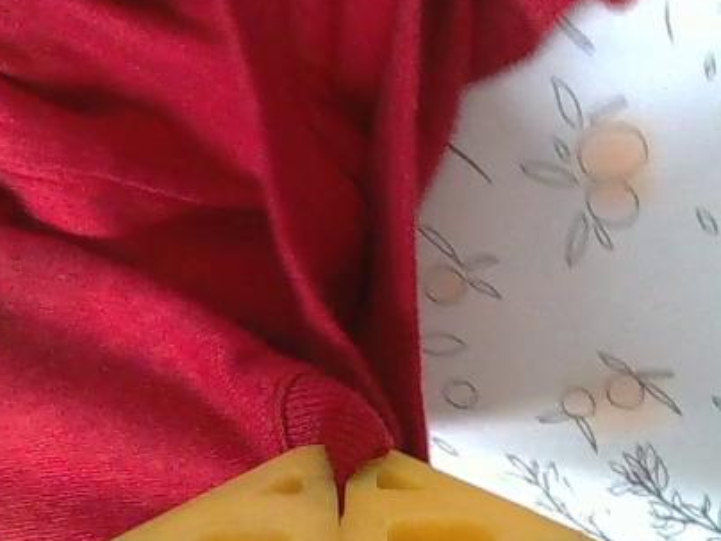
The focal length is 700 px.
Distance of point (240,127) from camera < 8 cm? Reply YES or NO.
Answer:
NO.
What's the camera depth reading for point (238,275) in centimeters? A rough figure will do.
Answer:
15 cm.
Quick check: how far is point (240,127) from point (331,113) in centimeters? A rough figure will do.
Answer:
2 cm.
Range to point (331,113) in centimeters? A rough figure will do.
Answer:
14 cm.
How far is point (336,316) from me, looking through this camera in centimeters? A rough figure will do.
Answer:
14 cm.
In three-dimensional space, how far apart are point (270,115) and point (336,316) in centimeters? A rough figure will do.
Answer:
4 cm.
